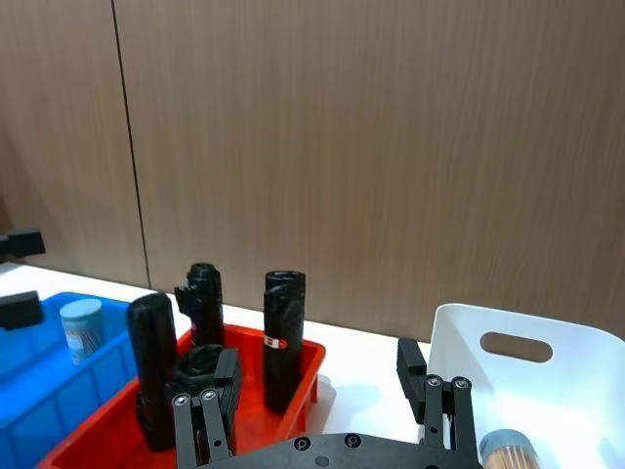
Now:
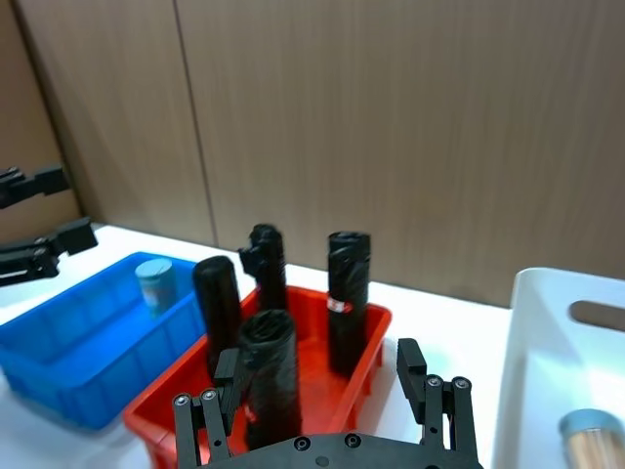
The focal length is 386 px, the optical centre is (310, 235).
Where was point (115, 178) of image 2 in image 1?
[40, 214]
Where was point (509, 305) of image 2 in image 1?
[430, 339]
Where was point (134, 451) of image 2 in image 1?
out of view
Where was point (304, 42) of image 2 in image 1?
[245, 94]
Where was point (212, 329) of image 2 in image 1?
[145, 369]
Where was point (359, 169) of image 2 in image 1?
[295, 212]
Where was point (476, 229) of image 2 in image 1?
[401, 269]
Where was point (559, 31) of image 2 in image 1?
[461, 103]
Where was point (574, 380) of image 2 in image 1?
[487, 406]
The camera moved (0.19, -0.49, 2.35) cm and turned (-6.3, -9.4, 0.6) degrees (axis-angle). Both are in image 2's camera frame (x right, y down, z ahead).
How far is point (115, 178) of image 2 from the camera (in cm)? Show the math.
Match in image 1: (40, 214)
Lens distortion: small
With the camera's turn undone = (40, 214) rotated by (6.3, 9.4, -0.6) degrees = (123, 177)
Parallax in x = 123 − 115 = 8 px, too small to triangulate
Depth by eye ≈ 81.4 cm
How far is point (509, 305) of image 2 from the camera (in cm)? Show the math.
Match in image 1: (430, 339)
Lens distortion: small
With the camera's turn undone = (430, 339) rotated by (6.3, 9.4, -0.6) degrees = (501, 298)
Parallax in x = 501 − 509 = -8 px, too small to triangulate
Depth by eye ≈ 54.2 cm
